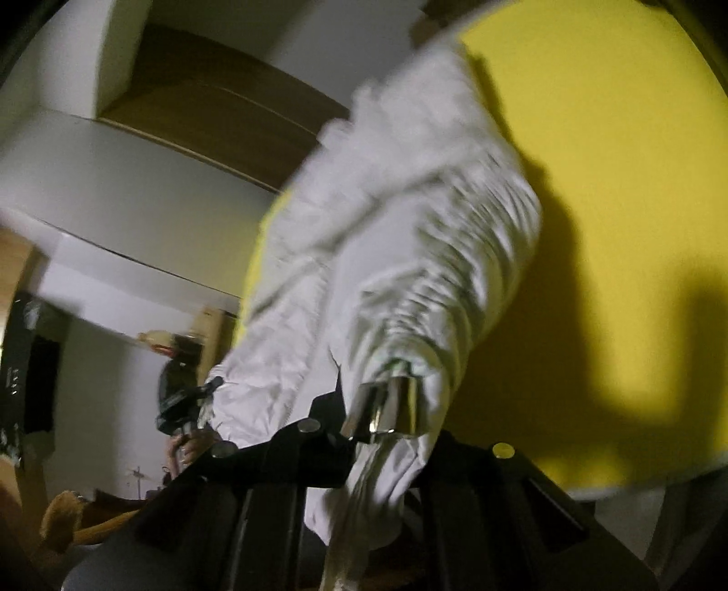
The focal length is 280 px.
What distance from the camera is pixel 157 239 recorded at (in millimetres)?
786

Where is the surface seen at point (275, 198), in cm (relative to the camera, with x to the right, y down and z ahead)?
(-39.4, -47.0, 116.2)

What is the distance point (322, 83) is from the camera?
158.3cm

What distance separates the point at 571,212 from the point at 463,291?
0.409ft

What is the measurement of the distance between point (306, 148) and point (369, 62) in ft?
2.805

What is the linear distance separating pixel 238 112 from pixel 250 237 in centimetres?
82.6

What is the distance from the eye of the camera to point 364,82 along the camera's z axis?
1565 mm

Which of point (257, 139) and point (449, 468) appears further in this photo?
point (257, 139)

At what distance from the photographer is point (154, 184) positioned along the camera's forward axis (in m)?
0.797

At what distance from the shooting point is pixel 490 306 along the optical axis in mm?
114

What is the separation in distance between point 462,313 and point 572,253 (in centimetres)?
11.1

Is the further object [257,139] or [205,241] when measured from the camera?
[257,139]

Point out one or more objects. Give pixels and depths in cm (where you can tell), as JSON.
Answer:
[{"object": "shiny metal toggle", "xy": [391, 408]}, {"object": "yellow table", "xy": [614, 158]}, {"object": "wooden cabinet", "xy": [219, 109], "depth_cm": 107.5}]

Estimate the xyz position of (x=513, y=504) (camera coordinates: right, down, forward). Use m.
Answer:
(0.038, 0.050, 0.049)

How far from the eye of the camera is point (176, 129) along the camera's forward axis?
0.891 m

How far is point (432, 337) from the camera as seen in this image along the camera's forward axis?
3.81 inches

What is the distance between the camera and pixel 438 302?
106mm

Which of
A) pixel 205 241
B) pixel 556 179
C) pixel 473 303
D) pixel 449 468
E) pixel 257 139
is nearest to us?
pixel 449 468
